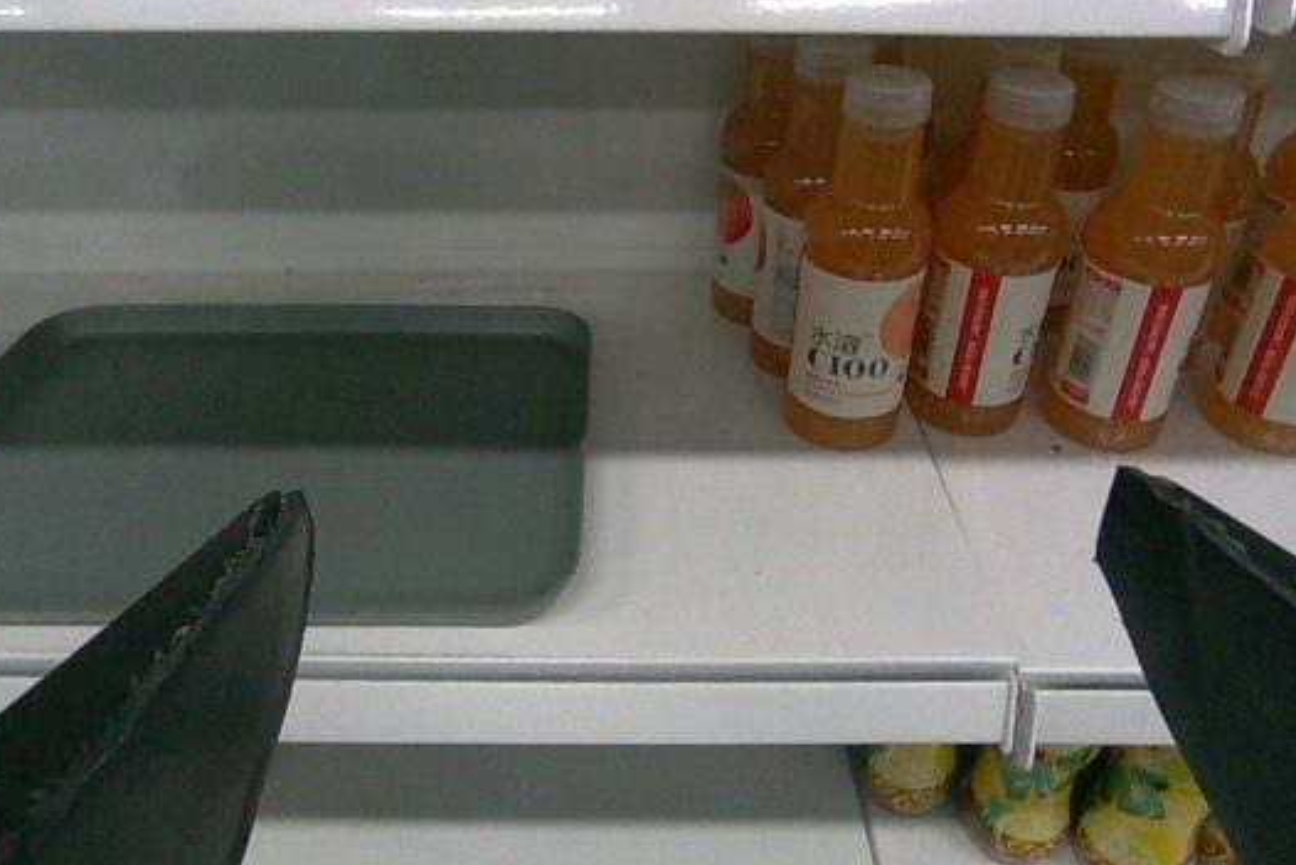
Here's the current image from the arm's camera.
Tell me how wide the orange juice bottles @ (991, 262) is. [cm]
6.3cm
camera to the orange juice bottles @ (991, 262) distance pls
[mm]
494mm
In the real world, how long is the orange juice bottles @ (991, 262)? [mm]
196mm
